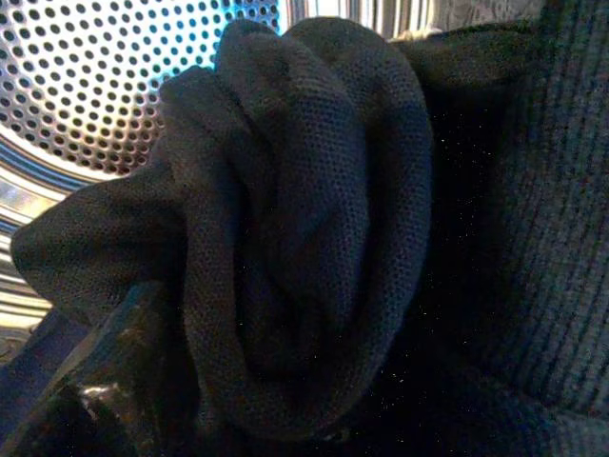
Q1. the depth at point (206, 130)?
A1. approx. 76 millimetres

Q2. is the camera less than 40 millimetres away from point (117, 307)
(yes/no)
A2. no

Q3. Point (392, 90) closer than 25 millimetres to the lens? (yes/no)
A3. no

Q4. What is the depth value of point (237, 347)?
A4. approx. 67 millimetres

Q5. Point (117, 307) and point (237, 347): distance?
A5. approx. 26 millimetres

Q6. Could you check if point (416, 273) is closer to the camera than 30 millimetres? (yes/no)
A6. no

